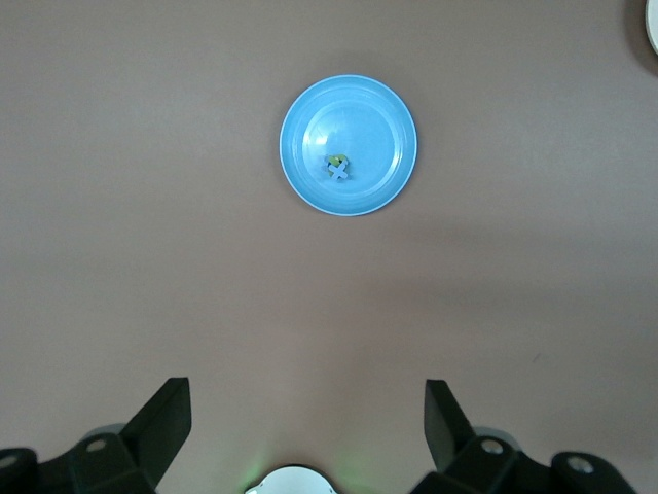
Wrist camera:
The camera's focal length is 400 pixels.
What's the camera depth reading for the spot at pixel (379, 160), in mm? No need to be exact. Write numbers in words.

six hundred three millimetres

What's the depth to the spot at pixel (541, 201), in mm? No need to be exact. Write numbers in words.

six hundred fourteen millimetres

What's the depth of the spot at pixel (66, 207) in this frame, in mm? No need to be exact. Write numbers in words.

six hundred thirty-five millimetres

